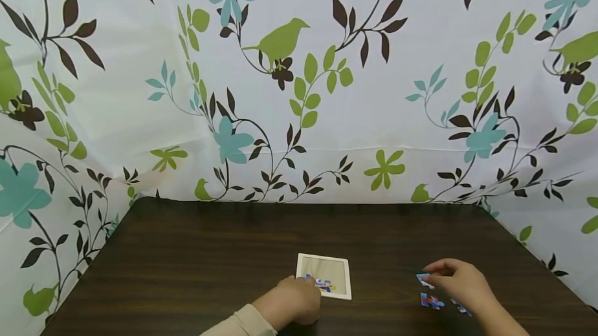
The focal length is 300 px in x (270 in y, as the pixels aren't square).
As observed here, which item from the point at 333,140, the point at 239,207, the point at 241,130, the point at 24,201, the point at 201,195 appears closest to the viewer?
the point at 24,201

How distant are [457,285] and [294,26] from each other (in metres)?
0.546

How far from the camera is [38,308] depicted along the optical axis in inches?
17.13

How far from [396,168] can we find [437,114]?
0.547ft

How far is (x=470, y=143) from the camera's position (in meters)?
0.714

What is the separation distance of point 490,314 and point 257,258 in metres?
0.413

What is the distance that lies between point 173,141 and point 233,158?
0.490 ft

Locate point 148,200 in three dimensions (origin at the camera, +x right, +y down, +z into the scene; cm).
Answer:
(-43.9, 10.5, 81.9)

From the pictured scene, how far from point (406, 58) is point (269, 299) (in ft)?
1.720

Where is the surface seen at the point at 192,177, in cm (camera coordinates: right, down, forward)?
(-27.8, 2.9, 75.1)

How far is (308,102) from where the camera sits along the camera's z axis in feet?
1.963

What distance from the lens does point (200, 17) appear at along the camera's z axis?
0.475 m

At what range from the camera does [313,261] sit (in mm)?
659

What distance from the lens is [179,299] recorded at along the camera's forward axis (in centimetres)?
52.9

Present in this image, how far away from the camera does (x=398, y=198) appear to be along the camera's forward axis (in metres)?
0.842

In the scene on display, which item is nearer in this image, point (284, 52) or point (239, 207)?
point (284, 52)

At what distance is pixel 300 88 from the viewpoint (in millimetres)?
578

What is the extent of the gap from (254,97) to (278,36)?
124 millimetres

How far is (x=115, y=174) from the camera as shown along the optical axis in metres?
0.572

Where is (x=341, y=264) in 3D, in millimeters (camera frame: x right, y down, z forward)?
(91, 235, 661)

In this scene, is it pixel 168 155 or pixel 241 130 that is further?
pixel 168 155

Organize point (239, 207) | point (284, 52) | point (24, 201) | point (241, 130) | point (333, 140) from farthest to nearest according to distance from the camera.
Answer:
point (239, 207)
point (333, 140)
point (241, 130)
point (284, 52)
point (24, 201)
